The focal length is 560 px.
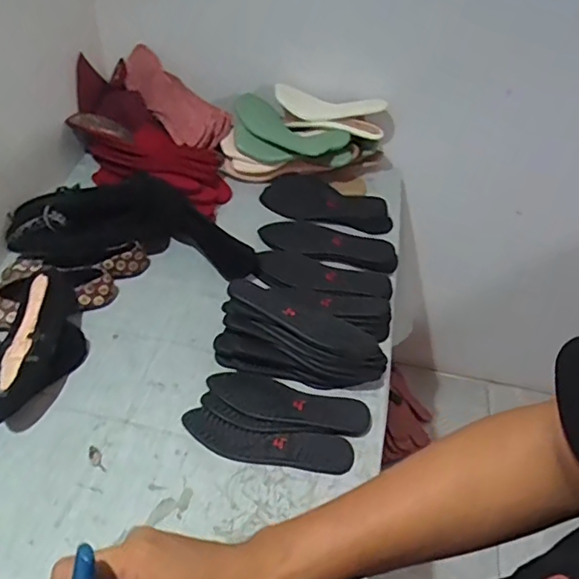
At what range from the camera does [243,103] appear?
3.555ft

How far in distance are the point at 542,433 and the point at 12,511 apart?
636 millimetres

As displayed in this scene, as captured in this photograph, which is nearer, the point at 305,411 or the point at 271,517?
the point at 271,517

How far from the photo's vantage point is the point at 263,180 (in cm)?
110.1

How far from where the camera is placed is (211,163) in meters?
1.073

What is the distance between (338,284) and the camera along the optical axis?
3.114 ft

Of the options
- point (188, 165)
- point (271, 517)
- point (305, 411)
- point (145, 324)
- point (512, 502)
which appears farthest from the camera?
point (188, 165)

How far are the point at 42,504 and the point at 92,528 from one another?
0.075 meters

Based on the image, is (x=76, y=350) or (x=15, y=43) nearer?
(x=76, y=350)

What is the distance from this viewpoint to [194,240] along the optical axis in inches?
38.88

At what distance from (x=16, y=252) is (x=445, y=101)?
0.770 meters

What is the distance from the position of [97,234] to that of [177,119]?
0.982 ft

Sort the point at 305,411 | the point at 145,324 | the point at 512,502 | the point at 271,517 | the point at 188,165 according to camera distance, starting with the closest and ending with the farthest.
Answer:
the point at 512,502 < the point at 271,517 < the point at 305,411 < the point at 145,324 < the point at 188,165

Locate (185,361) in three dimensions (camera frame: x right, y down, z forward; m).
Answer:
(-0.161, 0.112, 0.863)

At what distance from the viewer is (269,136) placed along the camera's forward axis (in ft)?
3.590

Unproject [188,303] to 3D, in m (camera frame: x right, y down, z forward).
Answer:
(-0.170, 0.024, 0.930)

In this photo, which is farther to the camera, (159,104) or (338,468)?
(159,104)

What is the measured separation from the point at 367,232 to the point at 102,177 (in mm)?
514

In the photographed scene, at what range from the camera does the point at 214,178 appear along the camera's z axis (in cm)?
106.3

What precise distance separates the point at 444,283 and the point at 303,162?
0.711 metres

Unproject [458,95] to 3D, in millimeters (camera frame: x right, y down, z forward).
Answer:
(276, -317, 907)

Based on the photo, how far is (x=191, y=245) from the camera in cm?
100.1

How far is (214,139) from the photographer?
3.564ft
